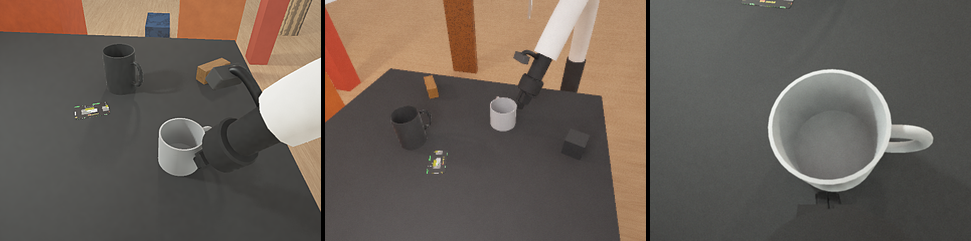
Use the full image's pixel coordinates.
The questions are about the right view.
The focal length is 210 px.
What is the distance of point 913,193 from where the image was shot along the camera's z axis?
19.5cm

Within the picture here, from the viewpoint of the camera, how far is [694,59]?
305mm

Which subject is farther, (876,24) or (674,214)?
(876,24)

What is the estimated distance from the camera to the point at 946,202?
7.40 inches

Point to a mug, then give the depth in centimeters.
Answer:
(836, 130), 22.6 centimeters

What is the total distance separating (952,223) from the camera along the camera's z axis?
18.1cm

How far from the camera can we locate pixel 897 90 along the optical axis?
23.6 cm

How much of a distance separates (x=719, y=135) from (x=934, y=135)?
240mm

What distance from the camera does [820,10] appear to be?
11.88 inches

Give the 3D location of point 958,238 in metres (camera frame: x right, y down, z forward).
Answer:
(0.126, 0.100, 0.177)

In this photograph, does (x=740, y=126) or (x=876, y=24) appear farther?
(x=876, y=24)

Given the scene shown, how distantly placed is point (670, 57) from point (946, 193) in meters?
0.39

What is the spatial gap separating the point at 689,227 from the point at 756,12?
11.87 inches

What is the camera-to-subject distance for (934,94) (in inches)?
8.95

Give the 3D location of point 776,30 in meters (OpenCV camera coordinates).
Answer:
(-0.050, -0.130, 0.301)

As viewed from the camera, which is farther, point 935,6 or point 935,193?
point 935,6

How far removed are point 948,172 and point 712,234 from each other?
239mm

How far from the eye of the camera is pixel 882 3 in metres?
0.29
